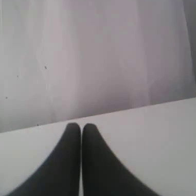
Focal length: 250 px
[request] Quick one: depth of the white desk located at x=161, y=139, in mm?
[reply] 614 millimetres, roughly.
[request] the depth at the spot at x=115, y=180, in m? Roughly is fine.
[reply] The camera is 0.07 metres from the spot at x=115, y=180.
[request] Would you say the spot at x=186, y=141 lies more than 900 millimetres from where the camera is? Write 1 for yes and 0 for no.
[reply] 0
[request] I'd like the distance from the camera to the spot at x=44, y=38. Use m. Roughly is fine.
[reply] The camera is 0.76 metres from the spot at x=44, y=38.
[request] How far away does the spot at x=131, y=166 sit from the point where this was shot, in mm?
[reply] About 548 millimetres.
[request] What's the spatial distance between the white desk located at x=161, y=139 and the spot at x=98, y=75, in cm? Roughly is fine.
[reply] About 29 centimetres apart.
